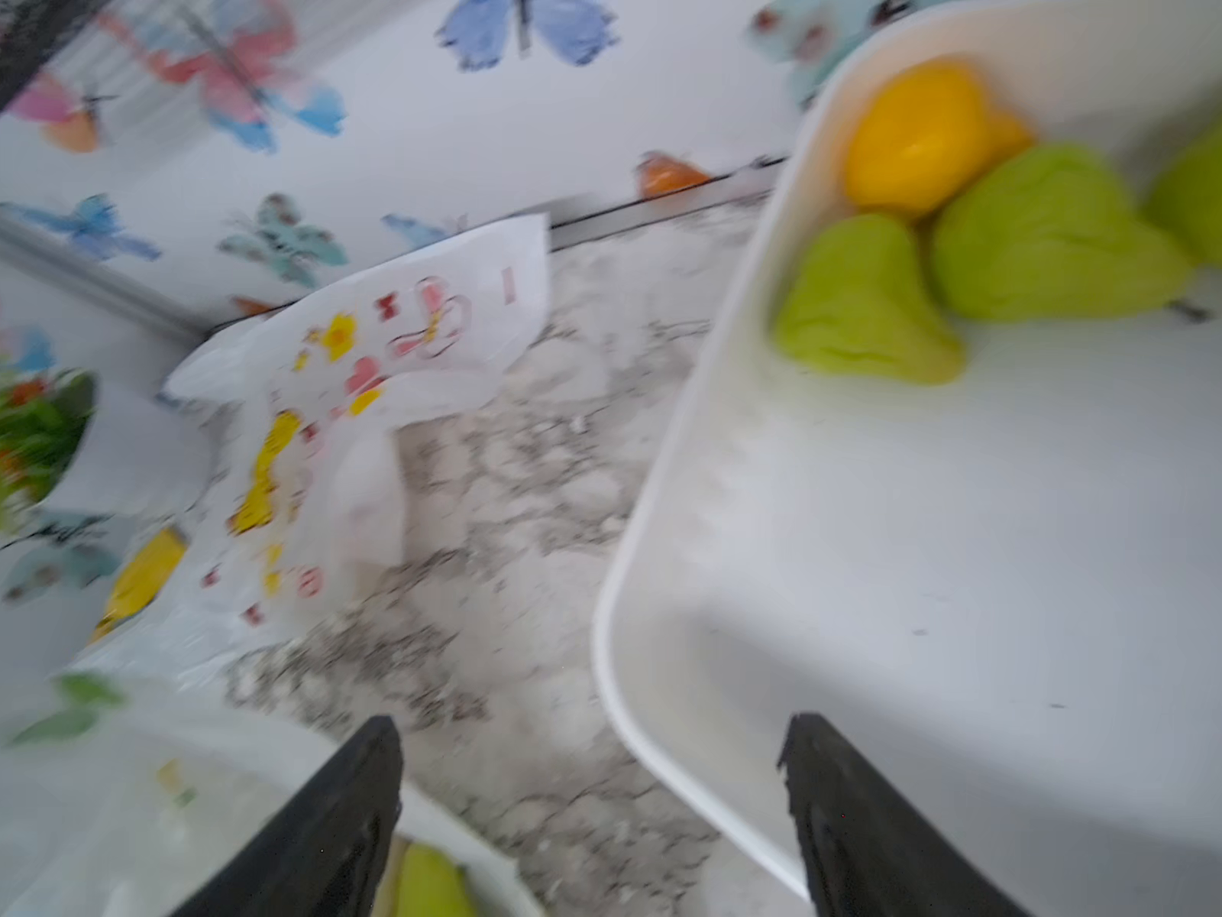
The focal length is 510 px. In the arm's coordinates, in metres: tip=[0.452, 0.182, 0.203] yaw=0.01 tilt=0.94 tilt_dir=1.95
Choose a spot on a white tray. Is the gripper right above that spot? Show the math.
White tray: at (1000, 565)
Spot straight below the gripper: (753, 708)
Offset right in the picture ≈ 0.113 m
Offset up in the picture ≈ 0.056 m
Picture right, in the arm's axes = (cos(yaw), sin(yaw)) = (cos(0.01), sin(0.01)) = (1.000, 0.010)
Picture up, in the arm's axes = (-sin(yaw), cos(yaw)) = (-0.010, 1.000)
Move = offset right * picture right + offset up * picture up = 0.113 * (1.000, 0.010) + 0.056 * (-0.010, 1.000) = (0.112, 0.057) m
Goal = tip + move = (0.452, 0.182) + (0.112, 0.057) = (0.564, 0.239) m
Length of the move = sqrt(0.112^2 + 0.057^2) = 0.126 m
Lined up (within 0.02 m)? 0.126 >= 0.02, so no
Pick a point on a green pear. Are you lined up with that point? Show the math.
Green pear: at (858, 319)
Spot straight below the gripper: (753, 708)
Offset right in the picture ≈ 0.074 m
Offset up in the picture ≈ 0.153 m
Picture right, in the arm's axes = (cos(yaw), sin(yaw)) = (cos(0.01), sin(0.01)) = (1.000, 0.010)
Picture up, in the arm's axes = (-sin(yaw), cos(yaw)) = (-0.010, 1.000)
Move = offset right * picture right + offset up * picture up = 0.074 * (1.000, 0.010) + 0.153 * (-0.010, 1.000) = (0.072, 0.154) m
Goal = tip + move = (0.452, 0.182) + (0.072, 0.154) = (0.524, 0.336) m
Length of the move = sqrt(0.072^2 + 0.154^2) = 0.170 m
Lined up (within 0.02 m)? 0.170 >= 0.02, so no
